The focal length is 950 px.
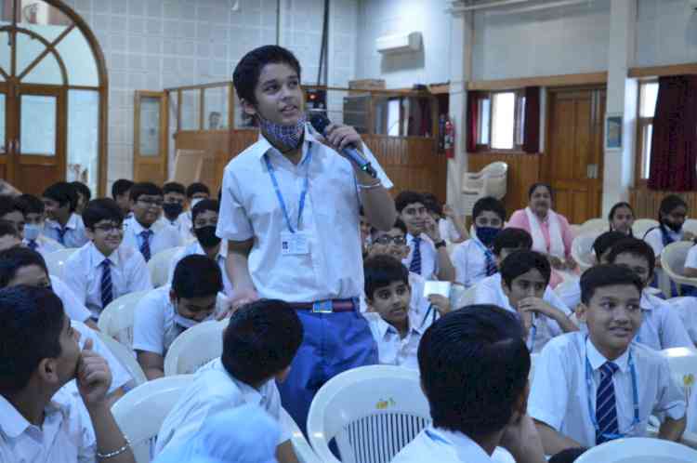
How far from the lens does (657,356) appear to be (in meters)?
2.91

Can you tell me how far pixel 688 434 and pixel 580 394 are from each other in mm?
410

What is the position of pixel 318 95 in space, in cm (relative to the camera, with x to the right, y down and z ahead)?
(-42, -189, 1312)

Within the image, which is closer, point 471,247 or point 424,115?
point 471,247

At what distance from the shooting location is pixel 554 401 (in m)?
2.78

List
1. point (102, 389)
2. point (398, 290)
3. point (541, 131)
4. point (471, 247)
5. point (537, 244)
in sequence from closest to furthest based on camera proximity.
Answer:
point (102, 389) < point (398, 290) < point (471, 247) < point (537, 244) < point (541, 131)

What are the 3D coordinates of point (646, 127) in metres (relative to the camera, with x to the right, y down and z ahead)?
(3.70, -1.29, 11.74)

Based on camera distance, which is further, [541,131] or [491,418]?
[541,131]

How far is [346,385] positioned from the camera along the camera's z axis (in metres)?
2.67

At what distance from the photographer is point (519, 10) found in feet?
43.8

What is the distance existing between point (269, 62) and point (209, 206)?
358cm

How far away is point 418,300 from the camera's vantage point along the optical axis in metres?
4.46

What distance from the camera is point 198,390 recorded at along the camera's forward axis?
211 centimetres

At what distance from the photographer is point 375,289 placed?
13.0 feet

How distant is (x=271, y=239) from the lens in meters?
2.53

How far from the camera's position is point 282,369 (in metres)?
2.28

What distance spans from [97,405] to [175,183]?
291 inches

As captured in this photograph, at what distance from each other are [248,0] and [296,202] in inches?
561

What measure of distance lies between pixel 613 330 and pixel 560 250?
5.00 meters

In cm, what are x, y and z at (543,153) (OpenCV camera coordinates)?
(267, -106, 1297)

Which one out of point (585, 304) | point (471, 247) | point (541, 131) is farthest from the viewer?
point (541, 131)

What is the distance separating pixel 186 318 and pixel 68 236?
12.3 feet

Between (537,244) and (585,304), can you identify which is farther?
(537,244)
